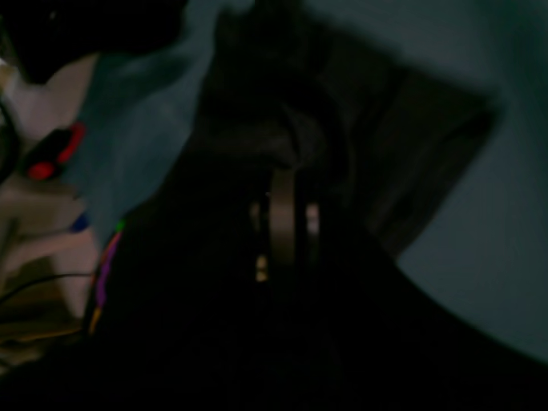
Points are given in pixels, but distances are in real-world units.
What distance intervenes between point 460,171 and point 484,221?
0.074 feet

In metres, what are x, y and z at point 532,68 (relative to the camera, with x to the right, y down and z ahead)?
(0.098, -0.052, 0.111)

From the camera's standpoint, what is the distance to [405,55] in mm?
145

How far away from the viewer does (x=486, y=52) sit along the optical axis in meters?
0.12

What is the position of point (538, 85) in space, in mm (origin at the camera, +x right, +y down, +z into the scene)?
(98, -45, 110)

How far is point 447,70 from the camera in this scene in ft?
0.43

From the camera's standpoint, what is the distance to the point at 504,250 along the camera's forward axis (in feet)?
0.36

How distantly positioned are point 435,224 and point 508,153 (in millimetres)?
38

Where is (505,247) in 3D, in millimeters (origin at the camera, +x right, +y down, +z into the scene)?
(86, 16, 111)

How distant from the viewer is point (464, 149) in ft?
0.41

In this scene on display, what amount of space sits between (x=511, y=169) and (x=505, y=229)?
0.074 feet

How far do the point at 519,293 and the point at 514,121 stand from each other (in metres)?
0.06

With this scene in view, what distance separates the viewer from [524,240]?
0.11 meters

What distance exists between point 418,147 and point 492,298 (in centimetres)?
6.8

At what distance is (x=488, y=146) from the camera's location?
11.9cm

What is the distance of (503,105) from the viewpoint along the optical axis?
0.382ft

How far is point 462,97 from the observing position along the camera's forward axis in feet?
0.42
